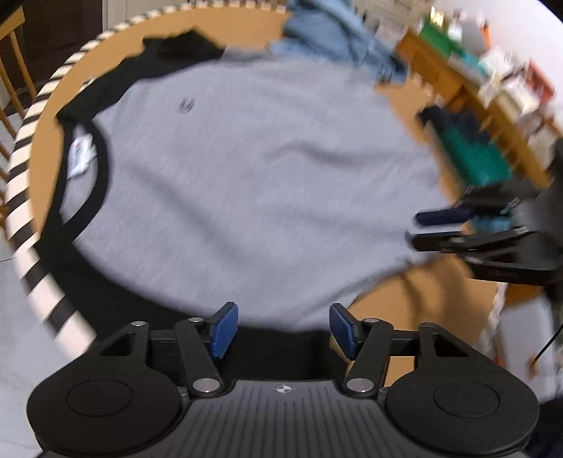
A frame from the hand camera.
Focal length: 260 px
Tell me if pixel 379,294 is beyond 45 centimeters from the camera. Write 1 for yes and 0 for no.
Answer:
0
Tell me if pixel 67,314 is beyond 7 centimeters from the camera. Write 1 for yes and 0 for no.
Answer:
1
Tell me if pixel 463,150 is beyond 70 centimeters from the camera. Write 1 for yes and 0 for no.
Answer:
0
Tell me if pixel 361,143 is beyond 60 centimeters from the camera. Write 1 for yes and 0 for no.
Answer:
0
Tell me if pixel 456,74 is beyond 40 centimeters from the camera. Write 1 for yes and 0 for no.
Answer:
1
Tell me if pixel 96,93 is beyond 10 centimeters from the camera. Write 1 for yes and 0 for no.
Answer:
1
